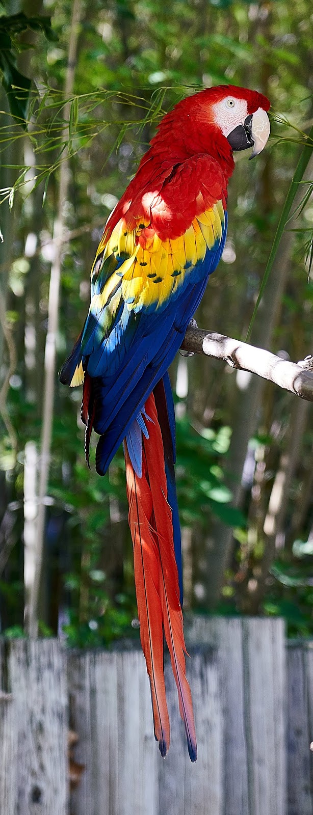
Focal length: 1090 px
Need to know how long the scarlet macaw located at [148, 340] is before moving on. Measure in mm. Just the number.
800
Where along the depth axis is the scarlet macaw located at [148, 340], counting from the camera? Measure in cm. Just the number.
132.0
